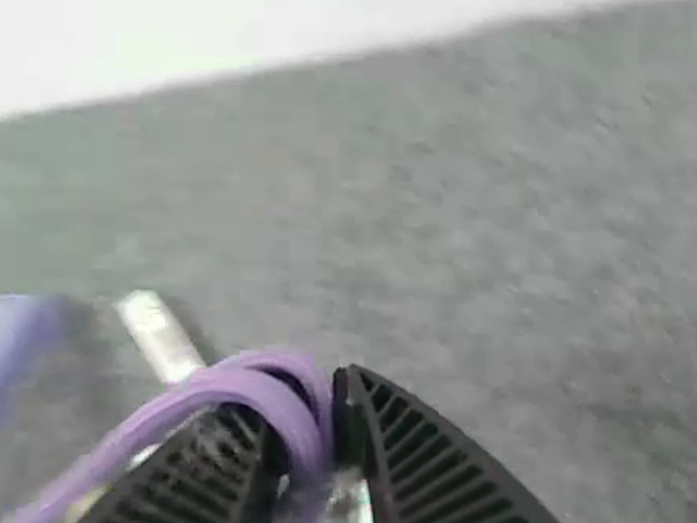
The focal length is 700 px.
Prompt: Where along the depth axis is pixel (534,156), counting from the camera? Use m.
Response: Around 0.380 m

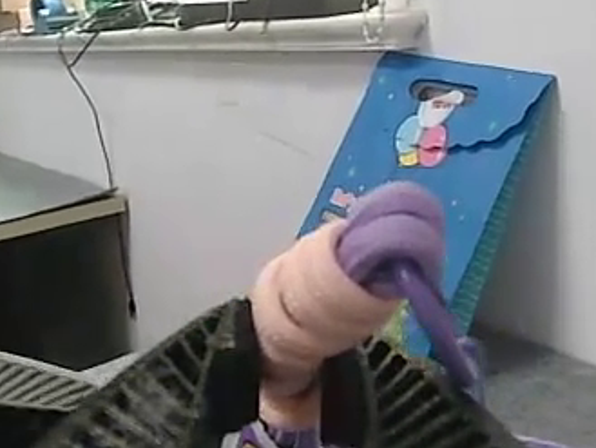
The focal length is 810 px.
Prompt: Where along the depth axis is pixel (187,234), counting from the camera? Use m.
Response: Around 1.207 m

